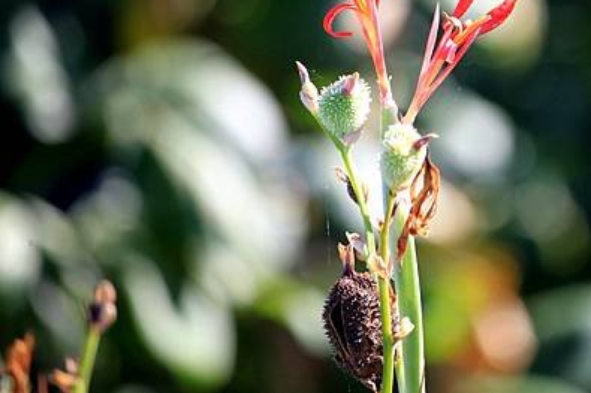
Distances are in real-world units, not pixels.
The spot at pixel (383, 254) and the spot at pixel (322, 103) sit about 56 mm from each other.
Along the camera's viewing axis, the spot at pixel (347, 124) is 859 mm out.
The range from the camera to the narrow red petal near (430, 44) is 856 mm.
The z-distance from the camera to the dark brown seed pod near (355, 323) is 867 mm.
The distance separating the dark brown seed pod near (355, 323) and the narrow red petal near (430, 44) is roughly 99 mm.
From where the picture was taken, the spot at pixel (365, 242) is about 859 mm away.
In this image, the depth of the spot at pixel (383, 254) is roughly 850 mm.
The spot at pixel (322, 103) lies at roughly 860 mm from the camera.
